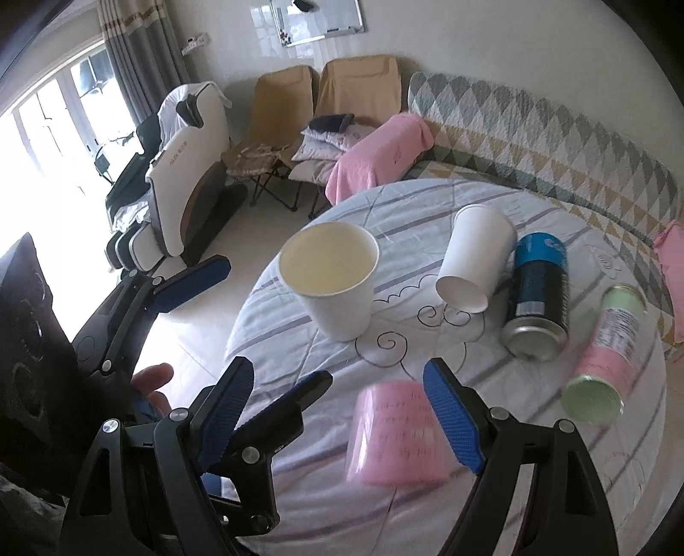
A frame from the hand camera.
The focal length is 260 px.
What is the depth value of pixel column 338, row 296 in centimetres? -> approx. 16.4 cm
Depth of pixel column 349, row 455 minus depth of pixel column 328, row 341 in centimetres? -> approx. -8.7 cm
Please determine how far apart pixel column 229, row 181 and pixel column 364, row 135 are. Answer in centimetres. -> approx. 117.2 cm
